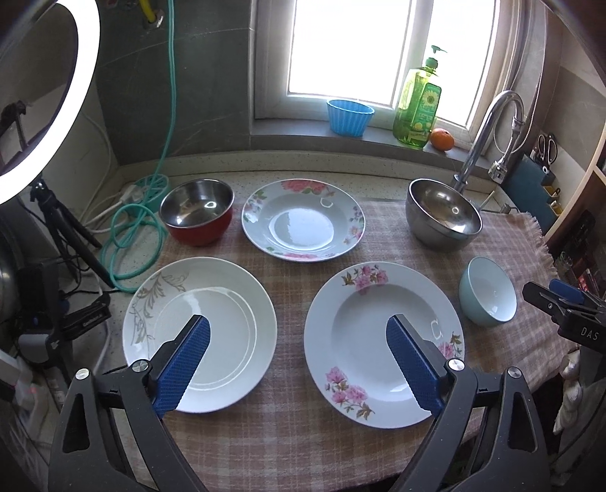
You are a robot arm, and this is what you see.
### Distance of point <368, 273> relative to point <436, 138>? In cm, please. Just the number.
49.4

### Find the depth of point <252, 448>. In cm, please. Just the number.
16.9

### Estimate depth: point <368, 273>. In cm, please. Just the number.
28.3

